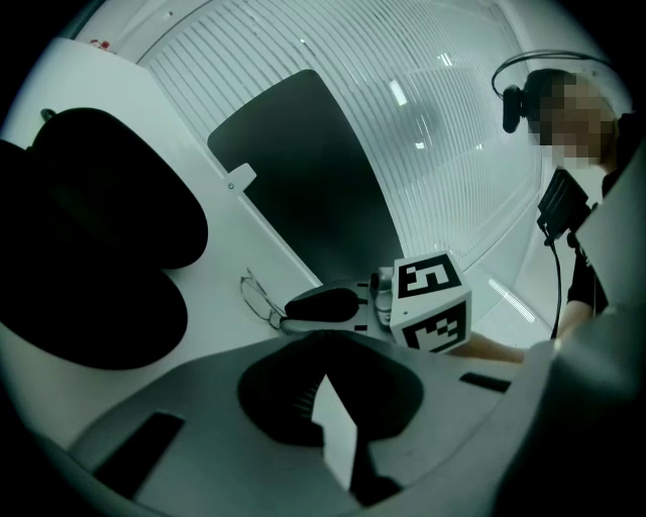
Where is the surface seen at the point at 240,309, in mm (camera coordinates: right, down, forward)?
(-81, 52, 139)

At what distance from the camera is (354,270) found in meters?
0.392

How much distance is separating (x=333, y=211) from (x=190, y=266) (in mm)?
259

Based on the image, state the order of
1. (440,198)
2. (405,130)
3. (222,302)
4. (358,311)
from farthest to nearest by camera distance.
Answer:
(440,198), (405,130), (358,311), (222,302)

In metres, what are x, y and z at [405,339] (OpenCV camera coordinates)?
(0.062, 0.061, 0.097)

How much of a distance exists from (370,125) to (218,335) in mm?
438

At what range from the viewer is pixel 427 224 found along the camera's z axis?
417 millimetres

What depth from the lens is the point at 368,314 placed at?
143 millimetres

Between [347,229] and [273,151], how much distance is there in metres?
0.212

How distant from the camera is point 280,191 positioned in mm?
266

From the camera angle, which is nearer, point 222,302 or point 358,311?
point 222,302

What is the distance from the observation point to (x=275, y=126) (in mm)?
203

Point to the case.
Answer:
(92,253)

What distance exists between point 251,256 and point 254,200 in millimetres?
125

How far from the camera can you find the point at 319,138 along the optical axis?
0.226 metres

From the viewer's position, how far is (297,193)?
0.272 meters

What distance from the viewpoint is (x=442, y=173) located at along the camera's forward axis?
1.117 feet

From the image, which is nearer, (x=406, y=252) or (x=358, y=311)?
(x=358, y=311)
